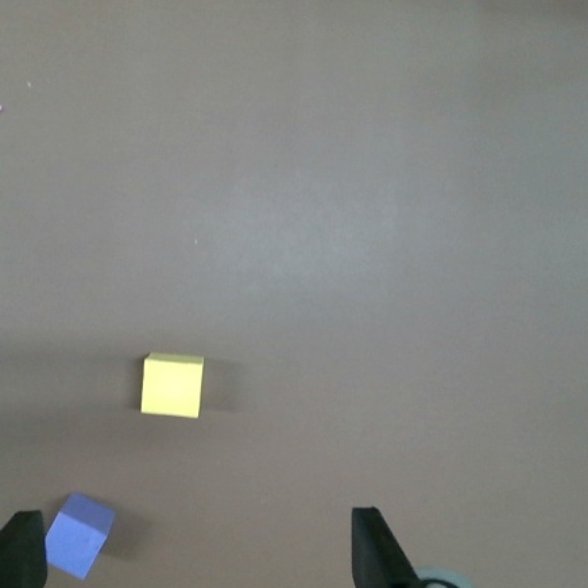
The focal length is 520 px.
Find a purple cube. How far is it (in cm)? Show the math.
Position in the image: (78, 532)
Edges: (53, 523), (101, 547)
Size in pixels = sqrt((101 - 53)^2 + (547 - 523)^2) = 54 px
Physical size ≈ 6.0 cm
Distance = focal length * physical size / size in pixels = 520 * 6.0 / 54 = 57.8 cm
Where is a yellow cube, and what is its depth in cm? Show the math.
Position in the image: (171, 376)
Edges: (169, 414), (174, 355)
Size in pixels = sqrt((174 - 169)^2 + (414 - 355)^2) = 59 px
Physical size ≈ 6.5 cm
Distance = focal length * physical size / size in pixels = 520 * 6.5 / 59 = 57.3 cm
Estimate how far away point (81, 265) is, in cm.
61.1
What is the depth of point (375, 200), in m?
0.614
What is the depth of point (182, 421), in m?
0.631
